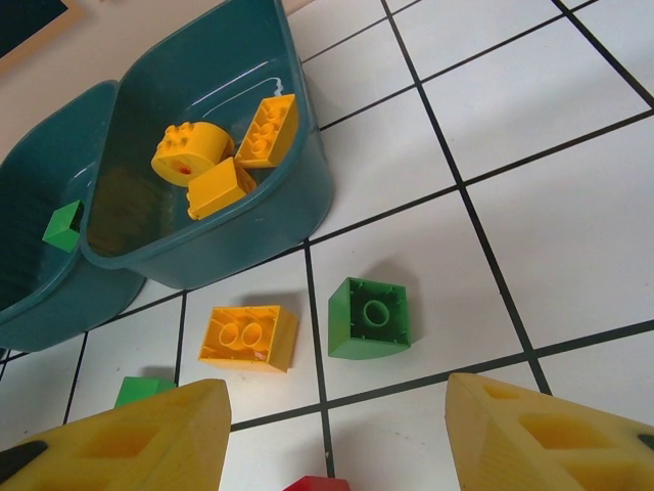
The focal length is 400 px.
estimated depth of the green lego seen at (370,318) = 0.20 meters
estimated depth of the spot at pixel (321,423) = 0.20 meters
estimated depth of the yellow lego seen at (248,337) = 0.22 meters
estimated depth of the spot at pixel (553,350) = 0.17 meters
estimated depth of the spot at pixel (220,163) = 0.31 meters
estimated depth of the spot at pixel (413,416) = 0.18 meters
